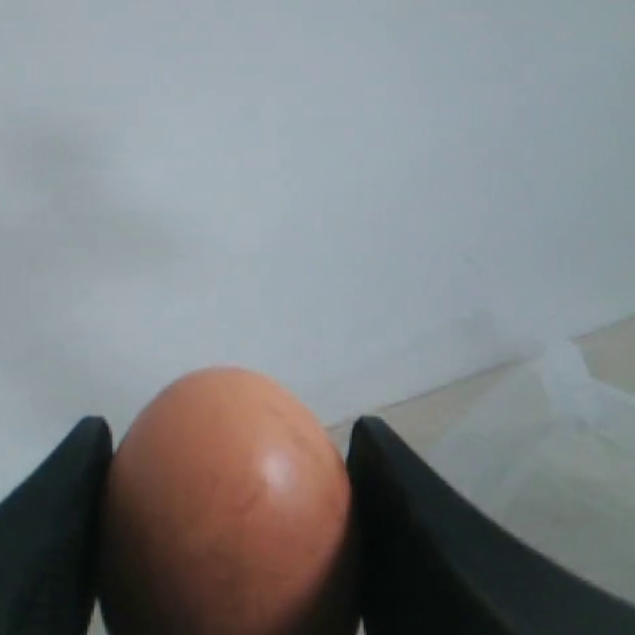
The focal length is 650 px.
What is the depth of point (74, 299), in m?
0.518
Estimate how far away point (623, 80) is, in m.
0.419
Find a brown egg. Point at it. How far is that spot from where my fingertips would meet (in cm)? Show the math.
Where the fingertips would meet: at (233, 462), depth ≈ 12.0 cm
Brown egg: at (228, 532), depth ≈ 8.9 cm
Forward = object depth - fingertip depth = 8.9 - 12.0 = -3.1 cm
Right of the fingertips ≈ -0.1 cm
Down from the fingertips ≈ 0.1 cm
Straight-line distance = sqrt(forward^2 + right^2 + down^2) = sqrt((-3.1)^2 + (-0.1)^2 + 0.1^2) = 3.1 cm
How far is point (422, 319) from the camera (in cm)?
51.5
